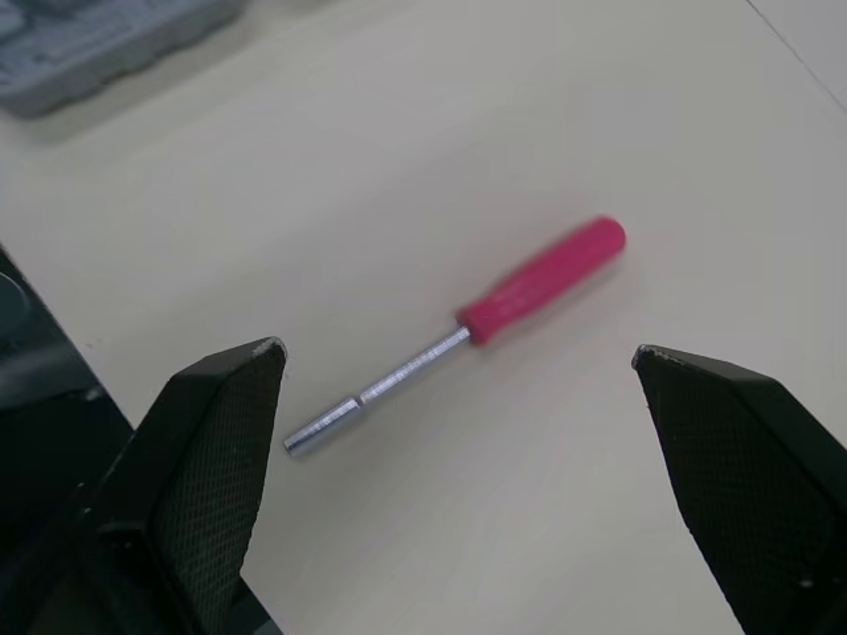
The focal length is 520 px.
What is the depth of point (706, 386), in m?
0.078
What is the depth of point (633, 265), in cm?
24.1
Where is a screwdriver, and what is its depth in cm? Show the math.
Location: (560, 267)
Opposite edges: (286, 450), (621, 227)
Span in pixels = √((621 − 286)² + (450 − 227)²) = 402 px
Real span ≈ 17.1 cm
Depth = focal length × real span ÷ span in pixels = 520 × 17.1 ÷ 402 = 22.1 cm
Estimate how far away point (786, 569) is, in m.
0.063
